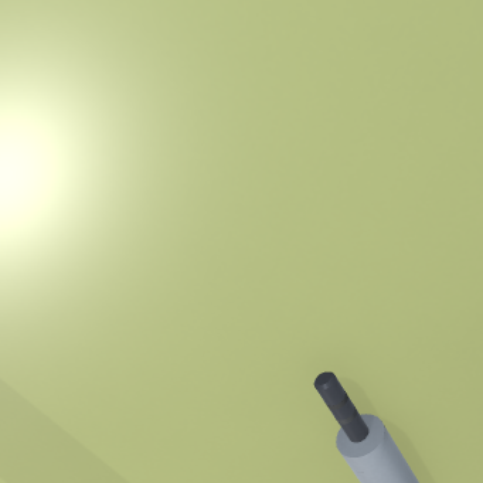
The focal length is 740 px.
Give the lateral move that would center the gripper on the plug. Answer in centimetres.
right by 1.4 cm
Looking at the gripper, is the point at (152, 368) off to its left or its right?
A) left
B) right
A
How much does the wrist need to advance for the fingertips to be even with the point at (152, 368)? Answer in centimetres.
0.7 cm
